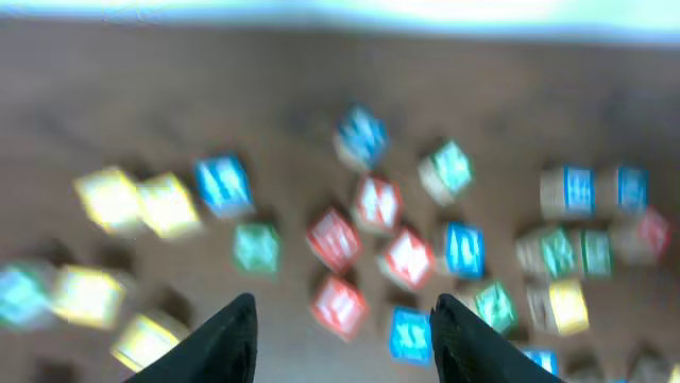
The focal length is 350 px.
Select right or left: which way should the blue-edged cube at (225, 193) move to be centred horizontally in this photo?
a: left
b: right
b

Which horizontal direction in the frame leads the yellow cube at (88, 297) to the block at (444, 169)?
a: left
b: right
b

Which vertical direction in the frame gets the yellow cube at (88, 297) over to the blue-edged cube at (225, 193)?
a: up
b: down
a

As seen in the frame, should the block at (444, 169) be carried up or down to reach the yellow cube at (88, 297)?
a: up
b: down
b

